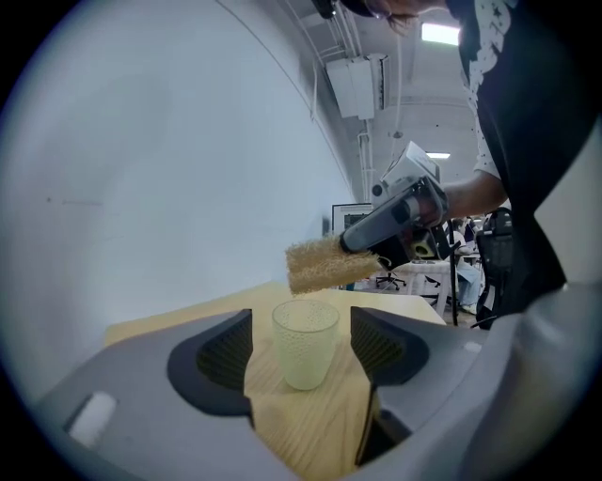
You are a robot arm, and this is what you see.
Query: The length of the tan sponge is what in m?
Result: approx. 0.085 meters
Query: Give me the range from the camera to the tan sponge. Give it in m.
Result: approx. 0.134 meters
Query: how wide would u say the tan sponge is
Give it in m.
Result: approx. 0.050 meters
